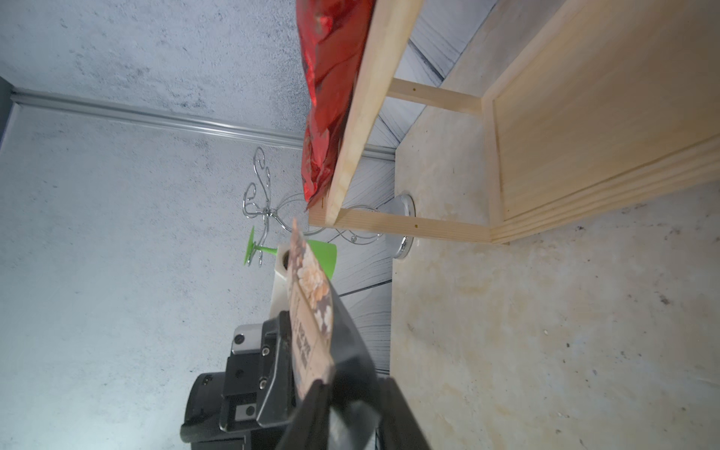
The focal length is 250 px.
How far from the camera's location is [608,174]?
0.586 feet

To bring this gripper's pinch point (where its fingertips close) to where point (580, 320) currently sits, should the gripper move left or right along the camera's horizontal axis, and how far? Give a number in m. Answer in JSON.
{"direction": "right", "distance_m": 0.188}

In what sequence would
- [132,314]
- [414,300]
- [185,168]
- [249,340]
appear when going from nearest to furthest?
[249,340] → [414,300] → [132,314] → [185,168]

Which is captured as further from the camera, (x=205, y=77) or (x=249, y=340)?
(x=205, y=77)

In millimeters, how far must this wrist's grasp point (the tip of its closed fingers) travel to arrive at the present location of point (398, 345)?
544

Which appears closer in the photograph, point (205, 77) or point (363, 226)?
point (363, 226)

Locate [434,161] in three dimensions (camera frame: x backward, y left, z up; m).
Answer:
(-0.484, -0.152, 0.139)

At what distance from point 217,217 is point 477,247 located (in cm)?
63.4

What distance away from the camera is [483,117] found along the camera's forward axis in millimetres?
314

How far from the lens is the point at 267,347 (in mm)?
180

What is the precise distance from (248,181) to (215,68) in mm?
255

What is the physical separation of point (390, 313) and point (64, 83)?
96.9 centimetres

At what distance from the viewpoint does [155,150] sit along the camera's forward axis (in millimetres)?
669

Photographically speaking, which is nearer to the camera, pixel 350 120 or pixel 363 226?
pixel 350 120

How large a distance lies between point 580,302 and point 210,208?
0.752 m

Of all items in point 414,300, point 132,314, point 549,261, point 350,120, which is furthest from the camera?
point 132,314

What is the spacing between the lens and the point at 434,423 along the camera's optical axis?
1.371 ft

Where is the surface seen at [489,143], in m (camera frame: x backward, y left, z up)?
(-0.299, -0.160, 0.106)

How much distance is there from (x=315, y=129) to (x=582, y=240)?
23.4 centimetres

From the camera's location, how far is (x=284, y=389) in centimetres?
15.6

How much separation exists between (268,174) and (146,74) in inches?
12.45

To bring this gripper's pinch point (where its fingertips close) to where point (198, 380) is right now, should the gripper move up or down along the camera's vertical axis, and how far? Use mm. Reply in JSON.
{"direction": "down", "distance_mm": 71}

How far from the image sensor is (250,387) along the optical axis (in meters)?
0.180

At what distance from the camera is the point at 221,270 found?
0.661 metres

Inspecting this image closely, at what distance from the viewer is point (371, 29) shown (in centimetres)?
8.6

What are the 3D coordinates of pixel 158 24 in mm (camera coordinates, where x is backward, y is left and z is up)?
(-452, 352, 359)

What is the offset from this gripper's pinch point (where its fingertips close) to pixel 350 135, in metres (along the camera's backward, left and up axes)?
(-0.033, 0.003, 0.100)
